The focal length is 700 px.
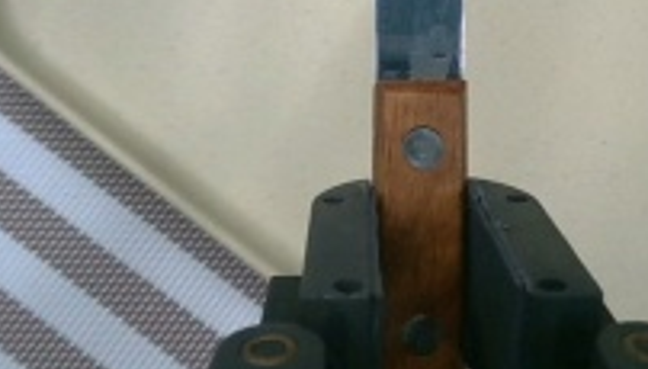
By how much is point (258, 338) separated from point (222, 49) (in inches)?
5.19

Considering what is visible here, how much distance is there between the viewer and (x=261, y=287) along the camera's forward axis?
18.2cm

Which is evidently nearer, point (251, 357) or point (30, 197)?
point (251, 357)

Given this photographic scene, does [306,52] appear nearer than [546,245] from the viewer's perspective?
No

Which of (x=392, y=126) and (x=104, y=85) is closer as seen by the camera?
(x=392, y=126)

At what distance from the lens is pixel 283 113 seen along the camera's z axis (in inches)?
7.35

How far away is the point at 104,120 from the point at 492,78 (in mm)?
103

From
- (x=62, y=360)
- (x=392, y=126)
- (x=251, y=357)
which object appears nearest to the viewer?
(x=251, y=357)

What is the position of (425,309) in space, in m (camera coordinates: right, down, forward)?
(0.014, 0.017, 0.092)

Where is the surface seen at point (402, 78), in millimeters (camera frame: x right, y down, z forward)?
(11, -14, 94)

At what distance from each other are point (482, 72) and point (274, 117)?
0.189 feet

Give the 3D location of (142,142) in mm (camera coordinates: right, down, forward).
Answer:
(-47, -11, 184)

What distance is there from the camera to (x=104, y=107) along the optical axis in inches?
7.32

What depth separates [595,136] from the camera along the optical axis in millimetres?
184

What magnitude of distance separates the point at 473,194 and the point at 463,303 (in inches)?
0.58

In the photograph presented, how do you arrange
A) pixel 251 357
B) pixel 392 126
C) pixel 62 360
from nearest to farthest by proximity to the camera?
pixel 251 357 < pixel 392 126 < pixel 62 360

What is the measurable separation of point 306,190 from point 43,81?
0.073 m

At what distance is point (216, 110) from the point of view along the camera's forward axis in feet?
0.613

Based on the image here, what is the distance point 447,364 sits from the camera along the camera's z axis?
0.092 m

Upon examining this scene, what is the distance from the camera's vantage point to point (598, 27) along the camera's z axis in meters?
0.189

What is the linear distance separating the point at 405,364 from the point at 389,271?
0.042 ft

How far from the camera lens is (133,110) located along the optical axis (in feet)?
0.613

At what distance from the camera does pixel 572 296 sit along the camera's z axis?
0.225 ft
